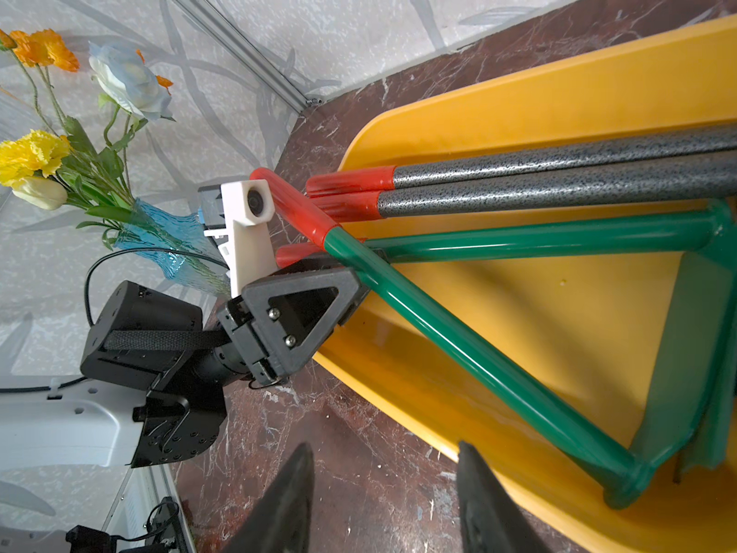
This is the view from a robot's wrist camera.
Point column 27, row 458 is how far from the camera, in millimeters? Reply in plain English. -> The estimated depth of point column 27, row 458 from the camera is 237 millimeters.
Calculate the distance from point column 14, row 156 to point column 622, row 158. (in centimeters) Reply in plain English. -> Measured in 3D, the distance from point column 14, row 156 to point column 622, row 158 is 59.5 centimeters.
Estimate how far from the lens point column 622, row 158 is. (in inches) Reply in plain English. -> The camera sees point column 622, row 158 at a depth of 7.4 inches.
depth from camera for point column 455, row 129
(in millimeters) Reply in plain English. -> Measured from the camera, point column 455, row 129 is 296 millimeters away.
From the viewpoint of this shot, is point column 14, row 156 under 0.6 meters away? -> yes
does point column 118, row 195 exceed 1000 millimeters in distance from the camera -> no
